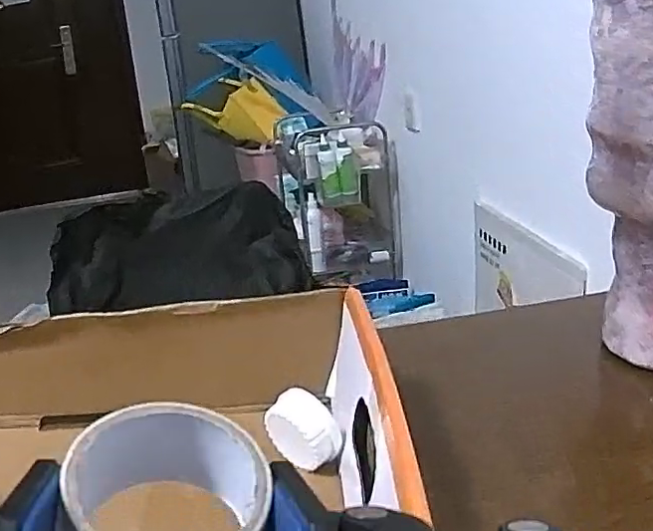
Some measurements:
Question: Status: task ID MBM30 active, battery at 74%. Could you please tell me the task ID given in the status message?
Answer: The task ID is MBM30.

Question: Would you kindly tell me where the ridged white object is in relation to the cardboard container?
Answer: Inside it

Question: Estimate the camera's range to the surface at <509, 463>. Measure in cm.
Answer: 35.4

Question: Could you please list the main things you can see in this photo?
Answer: Cardboard box, tape roll or ring, white cap, black bag, rolling cart, watering can, door, table, pink textured object

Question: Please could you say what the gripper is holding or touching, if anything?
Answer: A round, hollow white ring, like a tape roll

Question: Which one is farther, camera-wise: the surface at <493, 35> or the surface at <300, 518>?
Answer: surface at <493, 35>

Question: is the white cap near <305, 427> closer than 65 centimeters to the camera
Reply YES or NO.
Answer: YES

